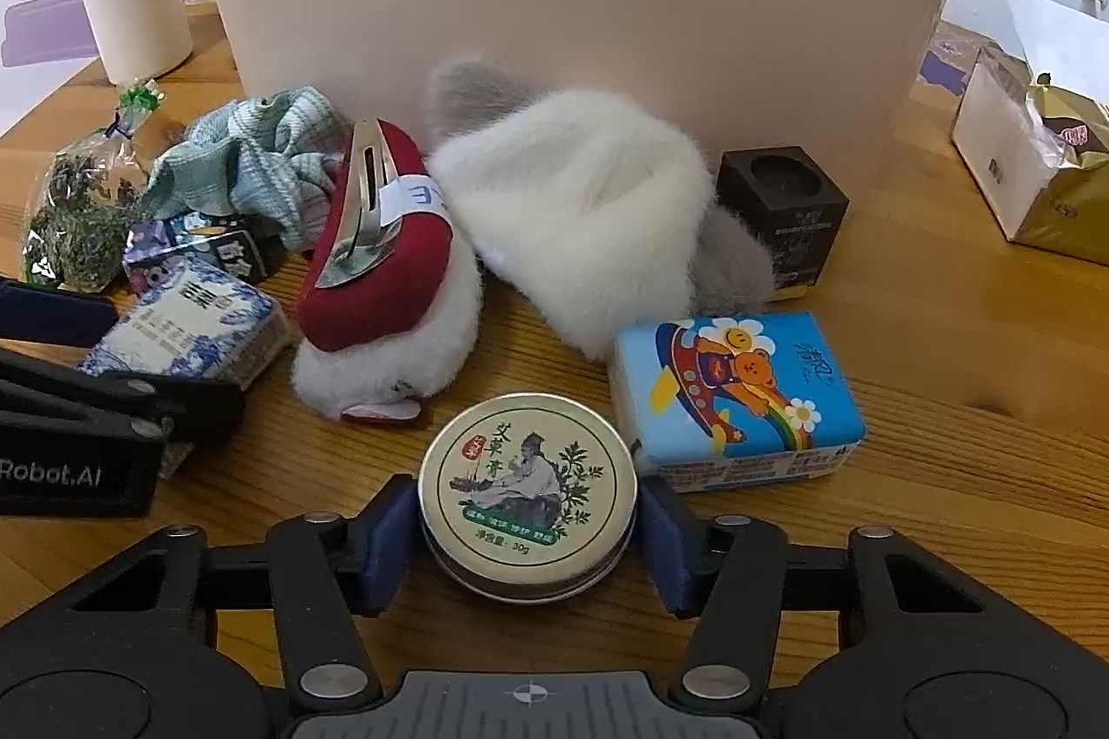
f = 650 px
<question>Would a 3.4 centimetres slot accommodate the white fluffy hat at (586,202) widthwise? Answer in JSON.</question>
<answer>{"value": false}</answer>
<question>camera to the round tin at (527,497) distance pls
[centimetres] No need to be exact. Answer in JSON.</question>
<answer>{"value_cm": 13}</answer>
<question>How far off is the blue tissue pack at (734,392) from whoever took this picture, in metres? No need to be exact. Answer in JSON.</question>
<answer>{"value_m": 0.17}</answer>
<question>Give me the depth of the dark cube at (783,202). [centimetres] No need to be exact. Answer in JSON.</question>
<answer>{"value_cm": 18}</answer>
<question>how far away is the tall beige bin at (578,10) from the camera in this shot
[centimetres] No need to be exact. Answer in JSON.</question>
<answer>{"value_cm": 18}</answer>
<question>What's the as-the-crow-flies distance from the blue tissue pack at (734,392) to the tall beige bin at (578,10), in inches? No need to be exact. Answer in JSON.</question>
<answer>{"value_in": 5}</answer>
